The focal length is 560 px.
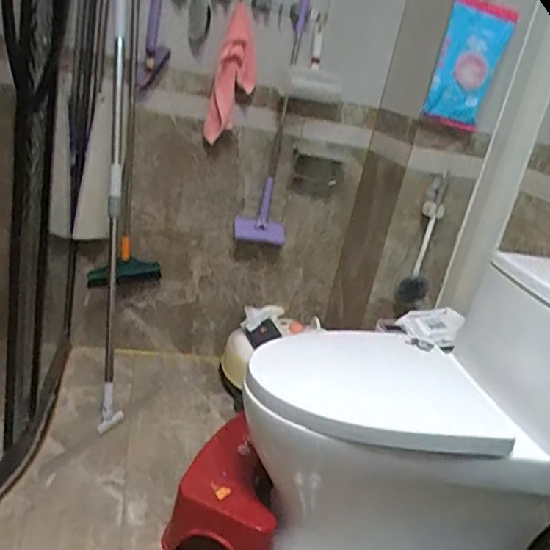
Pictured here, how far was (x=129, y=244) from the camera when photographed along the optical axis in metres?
1.662

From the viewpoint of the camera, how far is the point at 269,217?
1.677m

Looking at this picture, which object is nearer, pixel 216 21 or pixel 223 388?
pixel 216 21

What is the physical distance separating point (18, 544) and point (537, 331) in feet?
3.875

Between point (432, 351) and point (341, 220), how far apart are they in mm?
626

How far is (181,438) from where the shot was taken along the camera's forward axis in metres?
1.510

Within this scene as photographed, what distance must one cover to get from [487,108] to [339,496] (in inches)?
38.76

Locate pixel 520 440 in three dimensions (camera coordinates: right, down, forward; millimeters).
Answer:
(459, 308, 1056)

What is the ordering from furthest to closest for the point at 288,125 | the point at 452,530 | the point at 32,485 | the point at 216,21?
the point at 288,125
the point at 216,21
the point at 32,485
the point at 452,530

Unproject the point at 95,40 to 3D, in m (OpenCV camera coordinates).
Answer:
(-0.406, -0.528, 1.270)

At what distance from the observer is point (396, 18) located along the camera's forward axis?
4.991ft

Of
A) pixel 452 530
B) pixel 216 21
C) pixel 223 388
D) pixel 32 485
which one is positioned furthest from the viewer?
pixel 223 388

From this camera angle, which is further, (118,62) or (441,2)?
(441,2)

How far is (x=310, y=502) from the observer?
44.64 inches

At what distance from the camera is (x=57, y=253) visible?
5.047 ft

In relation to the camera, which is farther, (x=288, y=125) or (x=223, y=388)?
(x=223, y=388)

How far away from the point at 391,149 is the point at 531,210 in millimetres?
465

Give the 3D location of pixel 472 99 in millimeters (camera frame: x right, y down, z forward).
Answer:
(470, -418, 1354)

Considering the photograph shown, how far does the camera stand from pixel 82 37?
118.2cm

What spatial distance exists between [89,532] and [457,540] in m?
0.761

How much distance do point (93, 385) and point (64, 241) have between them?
1.497 ft

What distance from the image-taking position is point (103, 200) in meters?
1.419

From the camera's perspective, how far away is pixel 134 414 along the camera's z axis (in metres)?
1.530
